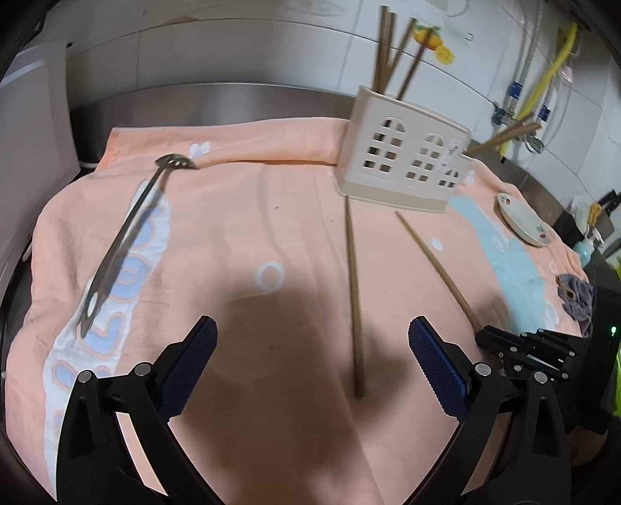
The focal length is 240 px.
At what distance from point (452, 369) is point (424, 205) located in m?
0.307

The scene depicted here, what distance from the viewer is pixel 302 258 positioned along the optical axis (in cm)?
21.7

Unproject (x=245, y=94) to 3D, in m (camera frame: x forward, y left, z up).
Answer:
(0.277, 0.096, 0.223)

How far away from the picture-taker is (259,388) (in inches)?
5.23

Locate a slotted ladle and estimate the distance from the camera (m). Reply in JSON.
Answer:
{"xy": [116, 246], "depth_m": 0.165}

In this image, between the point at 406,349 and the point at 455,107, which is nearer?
the point at 406,349

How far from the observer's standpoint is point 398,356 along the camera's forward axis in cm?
16.8

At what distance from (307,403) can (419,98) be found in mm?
471

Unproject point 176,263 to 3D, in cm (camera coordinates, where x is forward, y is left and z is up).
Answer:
(18.3, 11.8, -1.0)

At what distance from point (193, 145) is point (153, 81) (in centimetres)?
13.8

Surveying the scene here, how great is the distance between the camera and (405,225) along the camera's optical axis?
0.293 m

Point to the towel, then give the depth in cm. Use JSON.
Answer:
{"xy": [240, 218], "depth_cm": 23.6}

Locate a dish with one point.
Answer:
(522, 219)

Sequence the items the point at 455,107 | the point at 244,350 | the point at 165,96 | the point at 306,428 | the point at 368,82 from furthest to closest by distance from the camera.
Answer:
1. the point at 455,107
2. the point at 368,82
3. the point at 165,96
4. the point at 244,350
5. the point at 306,428

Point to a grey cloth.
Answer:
(576, 301)

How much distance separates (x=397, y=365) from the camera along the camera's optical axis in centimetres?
16.2

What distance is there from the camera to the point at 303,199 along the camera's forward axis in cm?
28.1

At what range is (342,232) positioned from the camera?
0.254 m

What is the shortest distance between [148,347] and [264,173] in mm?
249

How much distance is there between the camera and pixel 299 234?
238 millimetres

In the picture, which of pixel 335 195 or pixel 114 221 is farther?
pixel 335 195

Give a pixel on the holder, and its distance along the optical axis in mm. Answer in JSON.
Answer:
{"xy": [403, 161], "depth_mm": 272}
